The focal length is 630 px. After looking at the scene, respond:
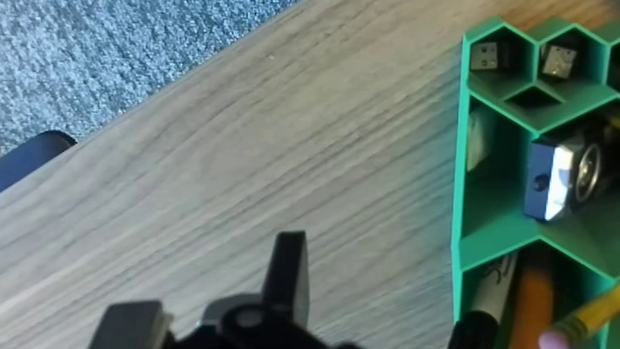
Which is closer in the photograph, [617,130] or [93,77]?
[617,130]

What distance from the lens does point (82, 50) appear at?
3.734 feet

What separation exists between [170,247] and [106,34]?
0.872 meters

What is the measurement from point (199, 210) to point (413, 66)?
132 millimetres

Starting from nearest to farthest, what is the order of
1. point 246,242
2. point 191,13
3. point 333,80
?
1. point 333,80
2. point 246,242
3. point 191,13

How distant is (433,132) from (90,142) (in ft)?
0.572

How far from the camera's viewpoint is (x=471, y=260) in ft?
0.711

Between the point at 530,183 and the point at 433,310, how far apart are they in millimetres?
123

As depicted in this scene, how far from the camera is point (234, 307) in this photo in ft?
0.380

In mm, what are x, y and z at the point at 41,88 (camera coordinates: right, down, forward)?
(-479, -154, 1176)

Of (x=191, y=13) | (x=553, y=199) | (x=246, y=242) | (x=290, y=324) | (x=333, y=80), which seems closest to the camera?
(x=290, y=324)

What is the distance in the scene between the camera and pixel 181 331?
1.168ft

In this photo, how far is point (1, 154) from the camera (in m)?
1.236

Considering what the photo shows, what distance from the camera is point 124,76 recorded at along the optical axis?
1.135 m

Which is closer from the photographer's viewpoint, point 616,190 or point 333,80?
point 616,190

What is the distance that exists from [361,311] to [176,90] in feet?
0.479

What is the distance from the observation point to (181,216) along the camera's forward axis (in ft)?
1.093

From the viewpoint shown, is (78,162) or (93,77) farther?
(93,77)

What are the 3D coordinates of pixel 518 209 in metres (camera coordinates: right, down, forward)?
(0.079, 0.013, 0.232)

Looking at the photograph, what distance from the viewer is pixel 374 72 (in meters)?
0.287

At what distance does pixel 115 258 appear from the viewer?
350 millimetres

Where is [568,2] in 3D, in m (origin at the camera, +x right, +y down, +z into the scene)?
(0.110, -0.073, 0.258)

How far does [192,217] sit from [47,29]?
37.04 inches
